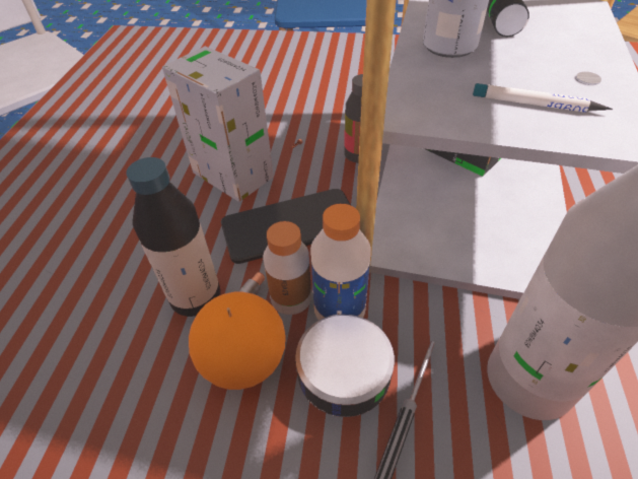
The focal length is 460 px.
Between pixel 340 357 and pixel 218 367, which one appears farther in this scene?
pixel 340 357

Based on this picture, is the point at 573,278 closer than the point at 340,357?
Yes

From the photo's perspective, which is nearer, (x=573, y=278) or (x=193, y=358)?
(x=573, y=278)

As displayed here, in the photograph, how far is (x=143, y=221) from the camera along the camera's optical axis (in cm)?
37.0

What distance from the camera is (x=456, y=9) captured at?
0.400 m

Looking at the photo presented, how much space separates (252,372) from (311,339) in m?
0.062

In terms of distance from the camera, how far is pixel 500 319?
1.482ft

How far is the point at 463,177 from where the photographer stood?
0.577 metres

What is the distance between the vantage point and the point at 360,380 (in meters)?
0.376

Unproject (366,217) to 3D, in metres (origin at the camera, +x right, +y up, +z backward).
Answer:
(0.044, 0.020, -0.421)

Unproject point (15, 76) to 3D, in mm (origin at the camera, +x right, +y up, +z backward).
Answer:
(-959, 515, -1436)

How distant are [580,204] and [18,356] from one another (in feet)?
1.617

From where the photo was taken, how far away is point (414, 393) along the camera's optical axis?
39.5 centimetres

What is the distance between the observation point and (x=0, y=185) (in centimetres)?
60.6

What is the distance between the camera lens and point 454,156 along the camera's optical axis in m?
0.588

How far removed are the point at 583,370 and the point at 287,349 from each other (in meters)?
0.244

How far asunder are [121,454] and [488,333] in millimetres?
344
